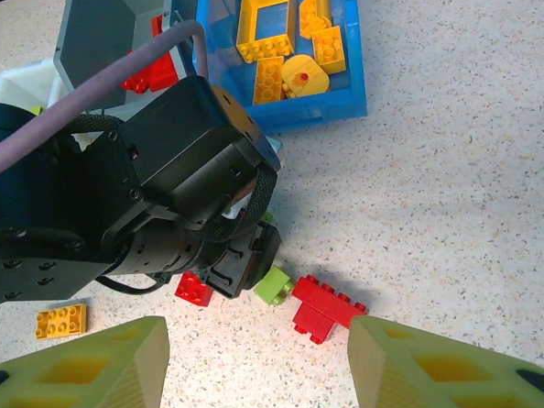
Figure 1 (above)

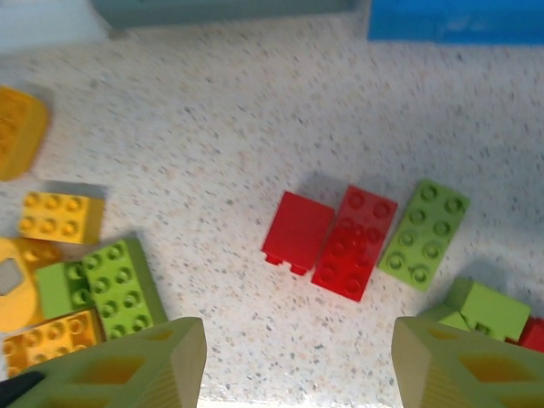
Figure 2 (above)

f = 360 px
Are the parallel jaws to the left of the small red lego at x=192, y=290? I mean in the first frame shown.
no
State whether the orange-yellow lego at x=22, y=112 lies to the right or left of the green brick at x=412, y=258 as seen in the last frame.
left
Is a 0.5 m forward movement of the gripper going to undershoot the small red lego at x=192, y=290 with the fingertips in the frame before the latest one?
no
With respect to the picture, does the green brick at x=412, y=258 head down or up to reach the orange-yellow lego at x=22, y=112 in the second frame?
up
